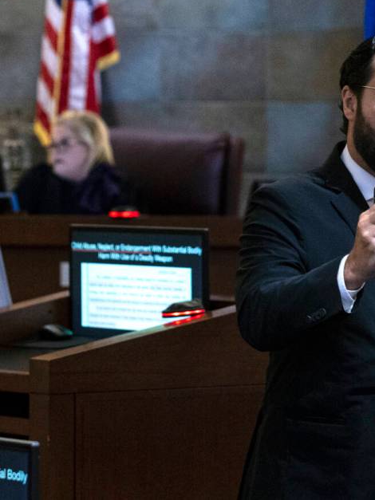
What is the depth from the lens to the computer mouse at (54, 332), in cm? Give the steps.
Edge pixels: (39, 332), (73, 332)
Real span parallel to the image plane ~ 8.2 cm
Span in pixels = 73 - 39 = 34 px
Focal length ~ 2190 px
Depth = focal length * real span / span in pixels = 2190 * 8.2 / 34 = 528.2 cm
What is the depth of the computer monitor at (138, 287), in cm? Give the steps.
Edge pixels: (69, 280), (208, 280)
Real span parallel to the image plane ~ 34.0 cm
Span in pixels = 208 - 69 = 139 px
Depth = focal length * real span / span in pixels = 2190 * 34.0 / 139 = 535.7 cm
